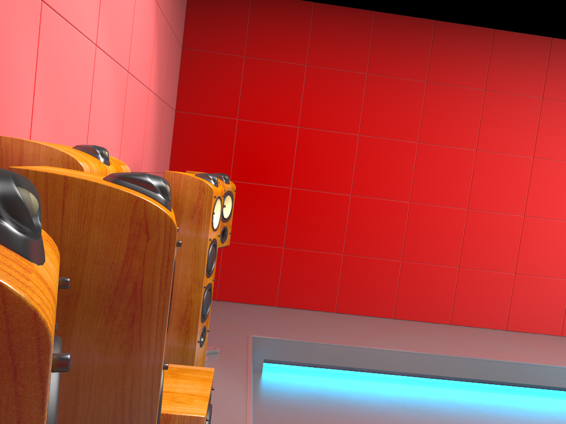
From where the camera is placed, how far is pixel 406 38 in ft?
13.1

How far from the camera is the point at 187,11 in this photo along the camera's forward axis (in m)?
3.86

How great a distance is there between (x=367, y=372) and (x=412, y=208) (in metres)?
1.39

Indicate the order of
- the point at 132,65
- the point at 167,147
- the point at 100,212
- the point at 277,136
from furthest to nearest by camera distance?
the point at 277,136 → the point at 167,147 → the point at 132,65 → the point at 100,212

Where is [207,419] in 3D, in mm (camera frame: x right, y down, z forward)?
(-229, 631, 1487)

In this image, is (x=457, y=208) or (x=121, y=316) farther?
(x=457, y=208)

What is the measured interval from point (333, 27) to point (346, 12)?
0.52ft

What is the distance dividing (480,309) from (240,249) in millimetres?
2116

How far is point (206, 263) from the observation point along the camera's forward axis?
2165mm

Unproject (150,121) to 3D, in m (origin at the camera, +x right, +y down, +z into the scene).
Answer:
(-0.83, -0.56, 3.04)

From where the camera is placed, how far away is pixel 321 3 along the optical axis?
3934 millimetres

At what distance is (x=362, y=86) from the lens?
3997 millimetres

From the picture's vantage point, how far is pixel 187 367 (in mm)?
1749

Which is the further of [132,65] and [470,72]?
[470,72]

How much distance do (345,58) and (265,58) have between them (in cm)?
65

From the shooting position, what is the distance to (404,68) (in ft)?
13.1

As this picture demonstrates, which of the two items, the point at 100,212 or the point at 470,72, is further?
the point at 470,72

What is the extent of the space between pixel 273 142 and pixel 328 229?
2.80 ft

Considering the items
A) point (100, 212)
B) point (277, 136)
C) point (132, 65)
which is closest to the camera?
point (100, 212)

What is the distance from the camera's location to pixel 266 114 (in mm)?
3963

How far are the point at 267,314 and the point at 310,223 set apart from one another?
0.82 m

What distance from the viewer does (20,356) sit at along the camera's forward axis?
222mm

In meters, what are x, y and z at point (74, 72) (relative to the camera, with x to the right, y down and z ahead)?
(-0.74, -0.50, 1.74)
